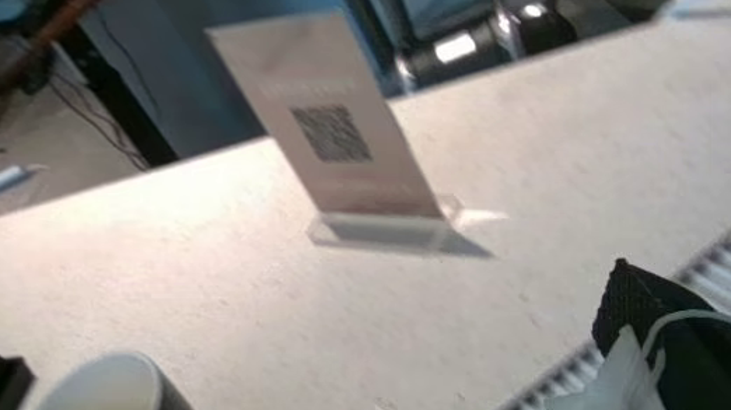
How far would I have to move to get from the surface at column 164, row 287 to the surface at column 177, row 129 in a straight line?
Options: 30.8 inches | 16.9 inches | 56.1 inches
56.1 inches
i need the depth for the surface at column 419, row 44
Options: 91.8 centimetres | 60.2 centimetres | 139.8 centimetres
139.8 centimetres
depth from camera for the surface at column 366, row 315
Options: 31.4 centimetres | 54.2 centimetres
54.2 centimetres
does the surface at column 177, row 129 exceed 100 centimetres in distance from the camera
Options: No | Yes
Yes
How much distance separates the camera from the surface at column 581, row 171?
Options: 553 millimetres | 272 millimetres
553 millimetres
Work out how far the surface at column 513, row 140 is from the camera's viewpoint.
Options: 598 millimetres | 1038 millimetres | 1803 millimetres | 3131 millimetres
598 millimetres
